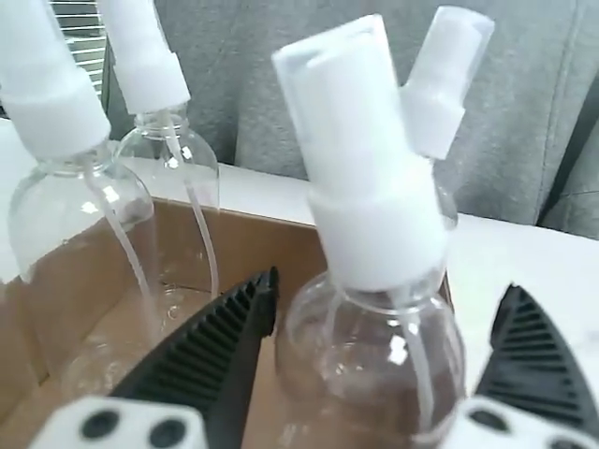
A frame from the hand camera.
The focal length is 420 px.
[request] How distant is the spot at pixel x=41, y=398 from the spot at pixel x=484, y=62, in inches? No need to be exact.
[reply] 14 inches.
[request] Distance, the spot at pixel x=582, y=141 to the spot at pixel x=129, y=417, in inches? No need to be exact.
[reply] 16 inches.
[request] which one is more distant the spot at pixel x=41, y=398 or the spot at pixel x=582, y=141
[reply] The spot at pixel x=582, y=141.
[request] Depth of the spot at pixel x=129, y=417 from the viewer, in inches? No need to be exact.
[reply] 3 inches.
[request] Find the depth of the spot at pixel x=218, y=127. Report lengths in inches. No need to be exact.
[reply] 17 inches.
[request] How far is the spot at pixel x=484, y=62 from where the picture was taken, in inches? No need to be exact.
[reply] 13 inches.
